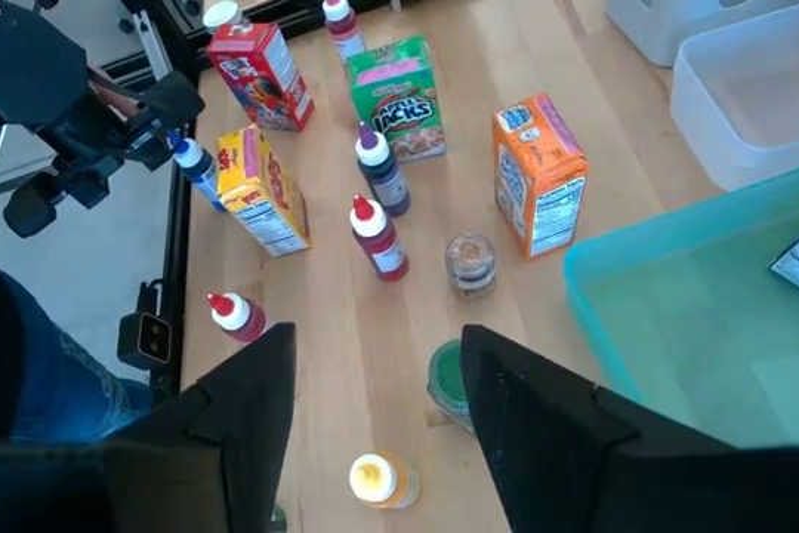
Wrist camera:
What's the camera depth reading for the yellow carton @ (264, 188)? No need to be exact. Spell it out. Forty-one centimetres.
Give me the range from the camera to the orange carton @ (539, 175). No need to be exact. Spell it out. Thirty-three centimetres.
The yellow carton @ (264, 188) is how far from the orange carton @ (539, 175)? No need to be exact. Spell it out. Twenty-two centimetres.
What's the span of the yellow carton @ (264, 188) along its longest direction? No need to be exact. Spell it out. Fourteen centimetres.
